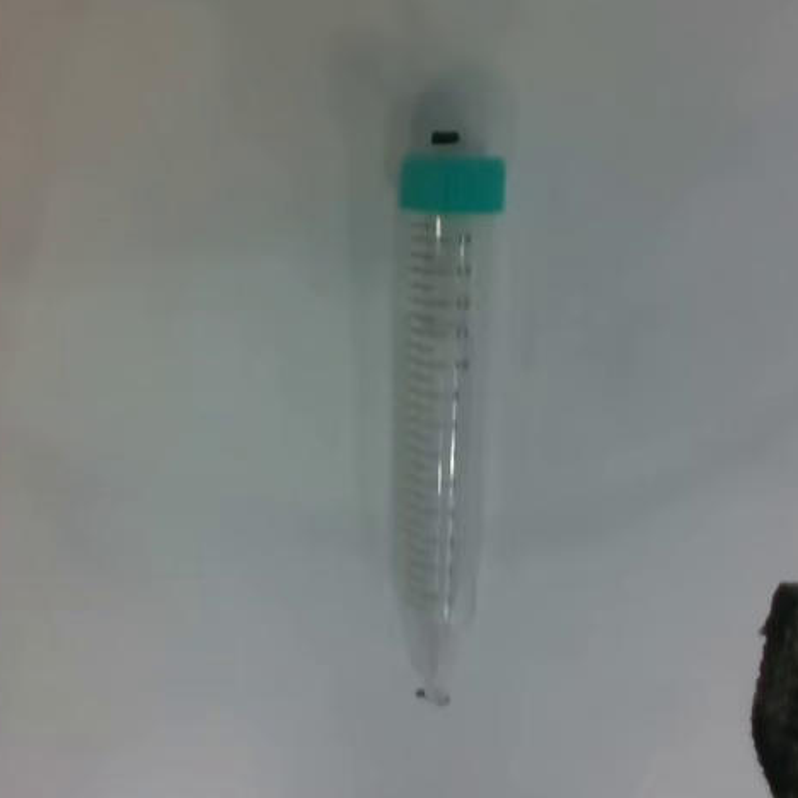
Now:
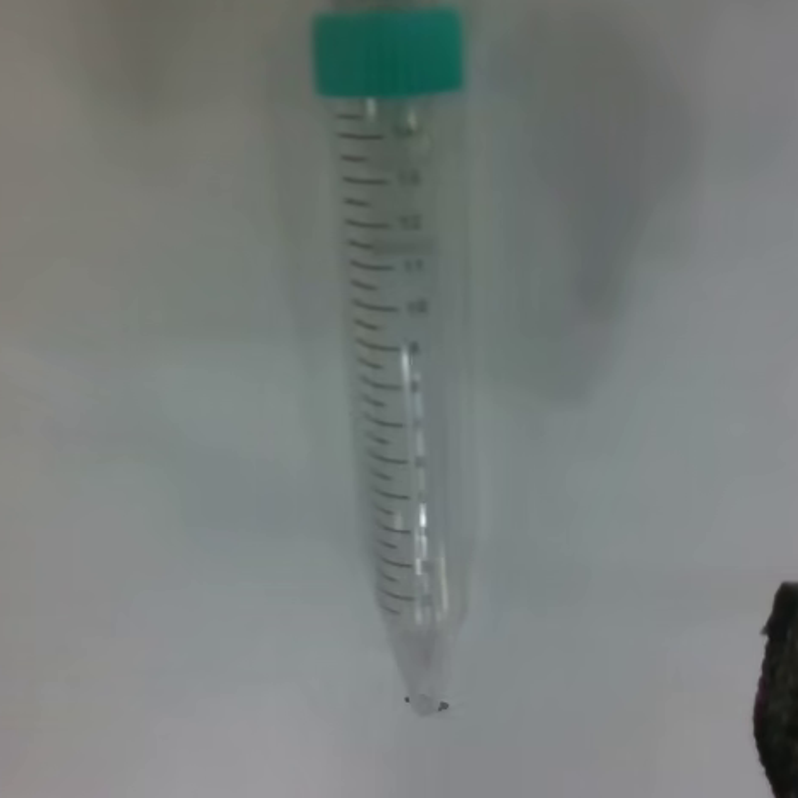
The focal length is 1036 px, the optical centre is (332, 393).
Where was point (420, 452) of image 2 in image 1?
[452, 476]
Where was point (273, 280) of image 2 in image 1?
[352, 339]
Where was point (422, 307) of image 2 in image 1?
[465, 364]
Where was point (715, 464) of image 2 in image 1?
[670, 499]
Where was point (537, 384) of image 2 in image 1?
[543, 430]
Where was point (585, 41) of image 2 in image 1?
[592, 185]
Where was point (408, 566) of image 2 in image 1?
[434, 571]
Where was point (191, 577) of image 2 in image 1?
[260, 573]
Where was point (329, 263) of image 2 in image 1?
[396, 329]
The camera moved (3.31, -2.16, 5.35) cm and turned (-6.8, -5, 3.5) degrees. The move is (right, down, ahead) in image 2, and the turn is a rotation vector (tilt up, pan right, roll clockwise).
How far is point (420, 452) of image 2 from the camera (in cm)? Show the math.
Match in image 1: (452, 476)
Lens distortion: small
Corrected for the turn = (452, 476) rotated by (6.8, 5, -3.5) degrees = (546, 343)
Parallax in x = 546 - 420 = 126 px
Pixels from centre = 546 - 332 = 214 px
Depth = (focal length × move right - pixels from centre × move ahead) / parallax = (1036 × 3.31 - 214 × 5.35) / 126 = (3429.16 - 1144.9) / 126 = 2284.26 / 126 = 18.1 cm
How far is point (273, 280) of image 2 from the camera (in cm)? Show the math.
Match in image 1: (352, 339)
Lens distortion: small
Corrected for the turn = (352, 339) rotated by (6.8, 5, -3.5) degrees = (437, 210)
Parallax in x = 437 - 273 = 164 px
Pixels from centre = 437 - 332 = 105 px
Depth = (focal length × move right - pixels from centre × move ahead) / parallax = (1036 × 3.31 - 105 × 5.35) / 164 = (3429.16 - 561.75) / 164 = 2867.41 / 164 = 17.5 cm
